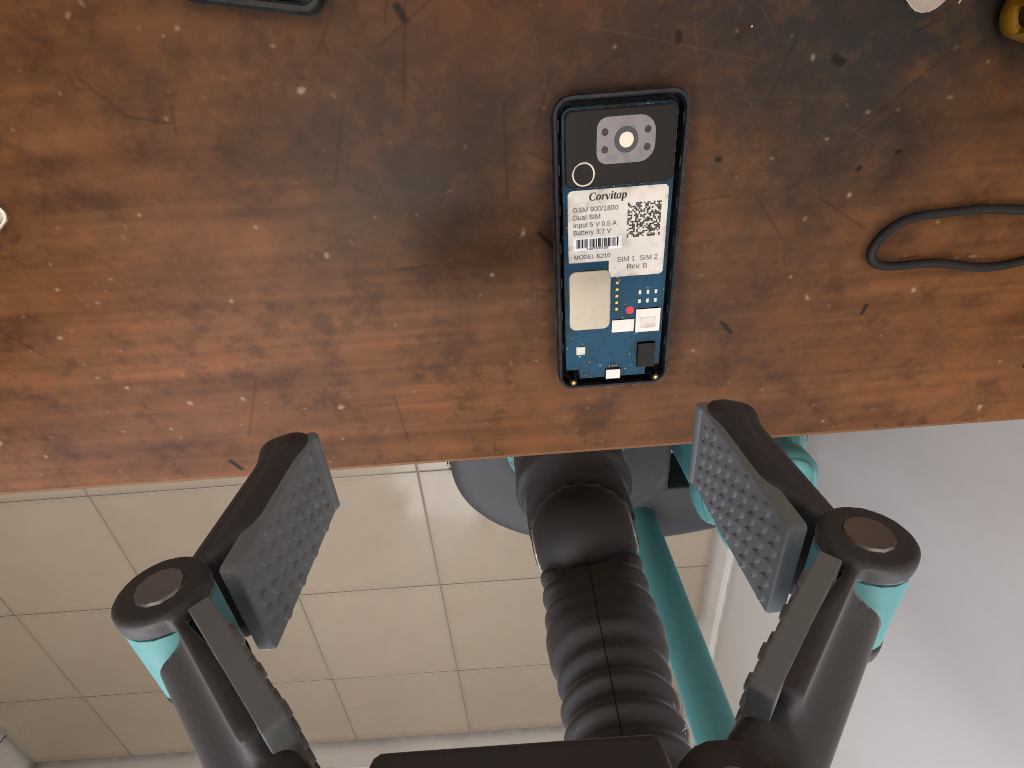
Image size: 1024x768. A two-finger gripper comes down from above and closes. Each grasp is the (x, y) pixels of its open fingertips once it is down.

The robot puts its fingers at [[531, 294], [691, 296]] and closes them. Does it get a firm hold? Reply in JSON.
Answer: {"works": true}

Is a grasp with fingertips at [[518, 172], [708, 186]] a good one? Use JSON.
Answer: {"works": true}

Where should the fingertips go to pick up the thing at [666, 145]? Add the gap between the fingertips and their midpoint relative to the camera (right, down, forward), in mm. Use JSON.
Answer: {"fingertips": [[526, 260], [699, 248]], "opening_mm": 74, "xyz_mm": [43, -55, 216]}

